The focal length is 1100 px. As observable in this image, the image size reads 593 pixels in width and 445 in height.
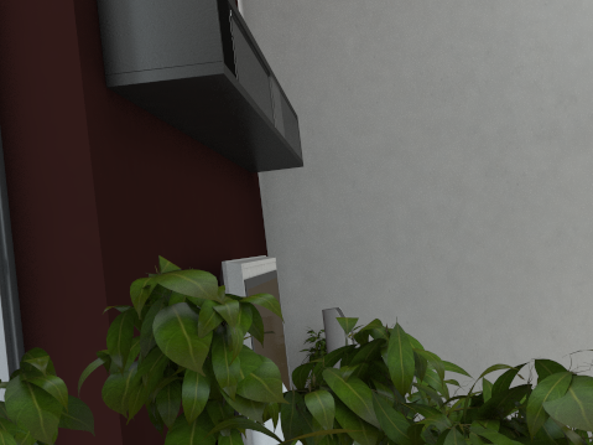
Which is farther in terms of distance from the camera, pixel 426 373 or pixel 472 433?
pixel 426 373

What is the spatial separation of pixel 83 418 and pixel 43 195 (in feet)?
5.33

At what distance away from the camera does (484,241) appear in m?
6.78

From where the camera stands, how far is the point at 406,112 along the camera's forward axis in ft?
22.4

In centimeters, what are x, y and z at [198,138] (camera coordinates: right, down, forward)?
(-38, -33, 431)

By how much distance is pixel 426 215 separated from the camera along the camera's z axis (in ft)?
22.3

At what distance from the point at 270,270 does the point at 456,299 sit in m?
2.31

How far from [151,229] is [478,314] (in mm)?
3875

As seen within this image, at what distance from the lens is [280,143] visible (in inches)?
192

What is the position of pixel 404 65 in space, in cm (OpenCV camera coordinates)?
(67, -99, 683)

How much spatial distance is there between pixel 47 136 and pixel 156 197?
0.79 m

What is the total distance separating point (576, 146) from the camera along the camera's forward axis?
22.1 feet

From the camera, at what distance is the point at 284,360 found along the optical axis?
191 inches

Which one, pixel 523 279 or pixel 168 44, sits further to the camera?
pixel 523 279

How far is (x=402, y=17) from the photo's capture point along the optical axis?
6.83 metres

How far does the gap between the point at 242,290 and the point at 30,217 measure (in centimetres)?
117

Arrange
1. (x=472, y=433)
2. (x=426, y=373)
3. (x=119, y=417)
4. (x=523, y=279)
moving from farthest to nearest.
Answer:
(x=523, y=279) → (x=119, y=417) → (x=426, y=373) → (x=472, y=433)

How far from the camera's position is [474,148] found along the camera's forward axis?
679cm

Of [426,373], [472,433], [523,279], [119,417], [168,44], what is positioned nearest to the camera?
[472,433]

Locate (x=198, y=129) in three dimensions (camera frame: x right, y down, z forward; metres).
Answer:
(-0.35, -0.34, 4.03)

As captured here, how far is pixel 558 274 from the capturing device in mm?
6742

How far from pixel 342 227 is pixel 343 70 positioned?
0.98 metres
